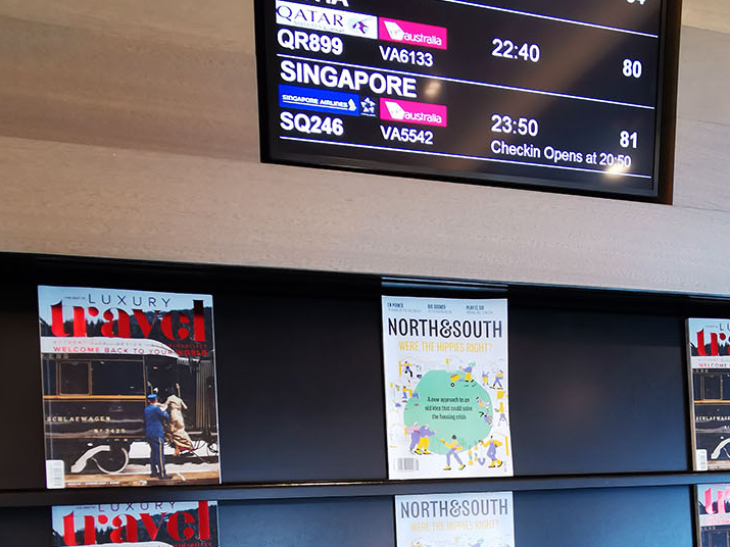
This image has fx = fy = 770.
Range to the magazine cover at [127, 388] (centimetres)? Around 108.9 centimetres
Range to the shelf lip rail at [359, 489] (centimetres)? Around 112.2 centimetres
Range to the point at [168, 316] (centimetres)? Around 110.6 centimetres
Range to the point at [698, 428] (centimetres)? Around 135.2 centimetres
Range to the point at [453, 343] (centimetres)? Around 124.1 centimetres
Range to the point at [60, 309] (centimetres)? Around 106.2 centimetres
